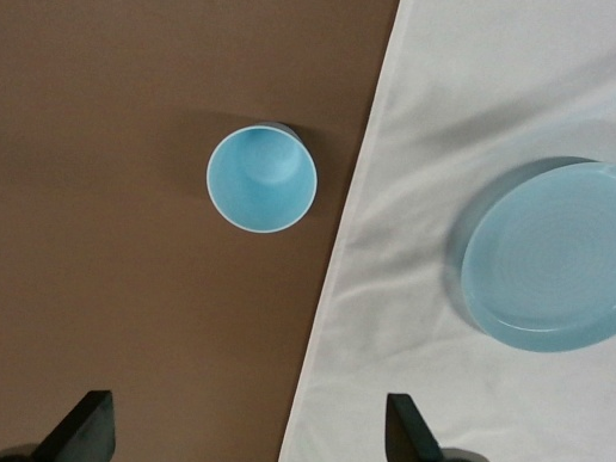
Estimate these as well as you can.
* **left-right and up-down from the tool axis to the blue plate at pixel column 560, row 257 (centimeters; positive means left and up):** (-26.9, 2.7)
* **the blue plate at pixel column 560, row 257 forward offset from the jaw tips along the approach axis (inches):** 10.3
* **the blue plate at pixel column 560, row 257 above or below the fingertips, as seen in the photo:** above
